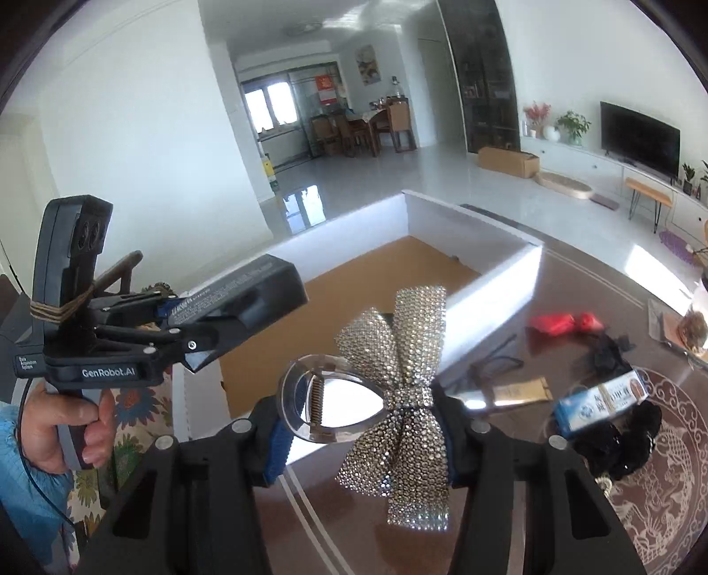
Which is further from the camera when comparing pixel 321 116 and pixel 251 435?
pixel 321 116

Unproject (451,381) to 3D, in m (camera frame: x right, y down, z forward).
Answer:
(0.109, 0.092, 0.301)

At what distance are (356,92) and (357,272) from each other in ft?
17.765

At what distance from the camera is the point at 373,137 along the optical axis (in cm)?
373.3

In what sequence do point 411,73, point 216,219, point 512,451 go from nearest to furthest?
point 512,451
point 216,219
point 411,73

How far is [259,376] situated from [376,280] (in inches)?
10.04

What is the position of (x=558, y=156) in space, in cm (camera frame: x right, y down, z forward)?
(198.4, -146.9, 187.8)

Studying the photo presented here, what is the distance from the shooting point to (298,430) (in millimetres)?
92

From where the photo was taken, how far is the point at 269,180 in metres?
3.376

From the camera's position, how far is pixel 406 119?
351.4 cm

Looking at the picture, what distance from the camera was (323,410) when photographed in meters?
0.100

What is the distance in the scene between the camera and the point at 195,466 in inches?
2.39

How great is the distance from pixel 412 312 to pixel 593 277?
1.574 ft

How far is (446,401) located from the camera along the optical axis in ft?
0.298

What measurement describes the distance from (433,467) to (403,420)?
20 millimetres

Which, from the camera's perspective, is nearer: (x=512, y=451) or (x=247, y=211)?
(x=512, y=451)

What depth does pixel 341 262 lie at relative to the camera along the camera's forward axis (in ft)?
1.753

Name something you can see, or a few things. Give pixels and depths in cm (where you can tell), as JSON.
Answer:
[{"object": "blue-and-white box", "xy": [598, 400]}, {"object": "desk", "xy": [493, 508], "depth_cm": 4.4}, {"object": "rhinestone bow clip", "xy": [398, 376], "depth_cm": 9.6}, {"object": "gold tube", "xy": [518, 392], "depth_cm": 25.4}]
